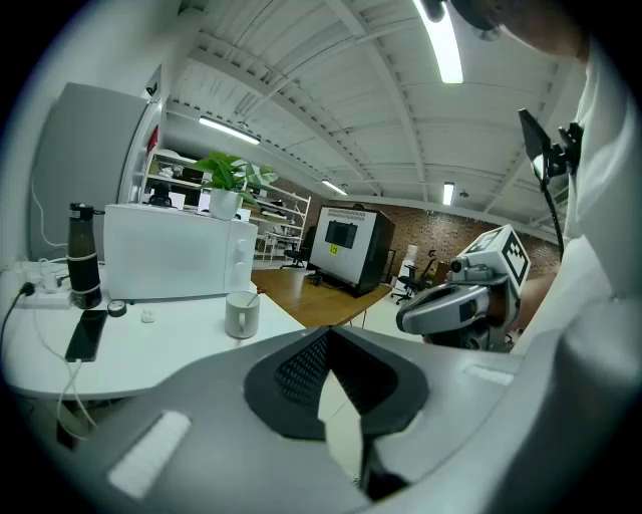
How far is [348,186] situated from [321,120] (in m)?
2.658

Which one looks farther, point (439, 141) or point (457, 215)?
point (457, 215)

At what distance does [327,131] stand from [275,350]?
11.134 ft

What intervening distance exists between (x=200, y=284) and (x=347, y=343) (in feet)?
1.626

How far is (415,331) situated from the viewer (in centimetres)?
13.8

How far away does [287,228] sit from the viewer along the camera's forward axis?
383.7 cm

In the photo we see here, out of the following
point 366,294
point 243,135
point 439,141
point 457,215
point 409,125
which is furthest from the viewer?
point 457,215

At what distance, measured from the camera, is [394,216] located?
4.466 m

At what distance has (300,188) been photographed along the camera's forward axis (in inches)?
183.90

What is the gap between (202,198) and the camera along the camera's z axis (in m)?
2.049

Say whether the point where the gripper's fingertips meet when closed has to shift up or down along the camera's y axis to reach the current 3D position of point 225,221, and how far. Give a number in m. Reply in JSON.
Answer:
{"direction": "up", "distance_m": 0.158}

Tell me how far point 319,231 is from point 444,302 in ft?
2.986

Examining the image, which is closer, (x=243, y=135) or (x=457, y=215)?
(x=243, y=135)

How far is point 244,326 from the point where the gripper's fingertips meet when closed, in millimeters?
299

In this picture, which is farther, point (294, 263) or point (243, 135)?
point (294, 263)

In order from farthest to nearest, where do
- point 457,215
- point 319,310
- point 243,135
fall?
point 457,215 > point 243,135 > point 319,310

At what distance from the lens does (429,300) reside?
0.173 meters

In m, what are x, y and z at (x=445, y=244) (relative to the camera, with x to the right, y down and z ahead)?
(3.499, -0.333, 3.656)

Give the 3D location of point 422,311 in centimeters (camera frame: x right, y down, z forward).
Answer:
(10.3, 5.8, 13.6)

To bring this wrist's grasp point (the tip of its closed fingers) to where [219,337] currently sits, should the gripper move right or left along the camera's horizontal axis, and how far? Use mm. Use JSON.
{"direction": "left", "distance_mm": 257}

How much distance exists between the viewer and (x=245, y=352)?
65mm

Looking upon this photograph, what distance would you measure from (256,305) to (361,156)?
12.438 ft

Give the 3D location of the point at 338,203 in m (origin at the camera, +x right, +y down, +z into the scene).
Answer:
(0.516, -1.846, 5.112)

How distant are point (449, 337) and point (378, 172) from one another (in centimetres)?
427.5

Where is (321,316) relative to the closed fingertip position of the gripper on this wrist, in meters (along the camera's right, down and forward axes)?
(-0.017, 0.181, 0.451)

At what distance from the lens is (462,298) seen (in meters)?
0.123

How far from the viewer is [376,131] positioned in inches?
82.24
